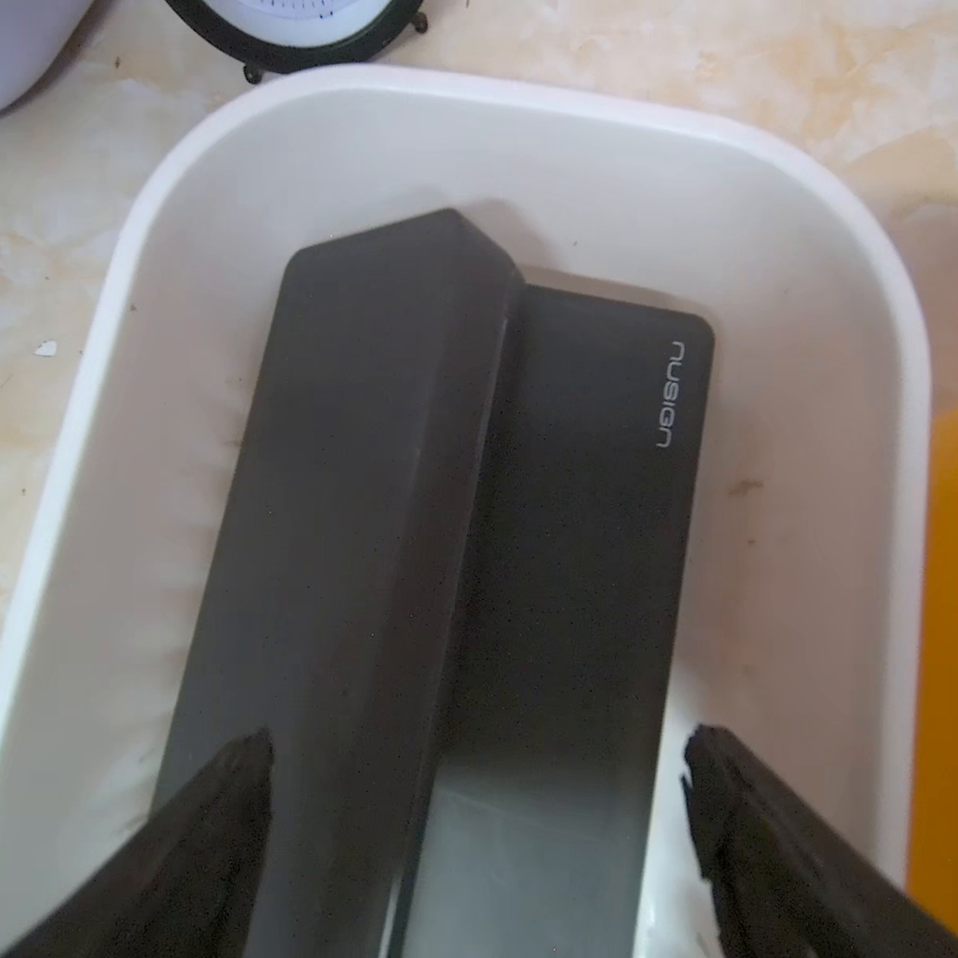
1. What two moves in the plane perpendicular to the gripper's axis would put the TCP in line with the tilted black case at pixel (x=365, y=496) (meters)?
Move the gripper 0.024 m to the left and 0.032 m up.
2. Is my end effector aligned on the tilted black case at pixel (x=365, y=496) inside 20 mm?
no
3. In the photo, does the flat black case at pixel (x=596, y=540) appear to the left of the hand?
no
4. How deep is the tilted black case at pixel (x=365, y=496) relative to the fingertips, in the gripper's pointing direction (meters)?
The tilted black case at pixel (x=365, y=496): 0.038 m.
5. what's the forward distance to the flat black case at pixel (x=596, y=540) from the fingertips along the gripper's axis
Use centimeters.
5.1 cm.
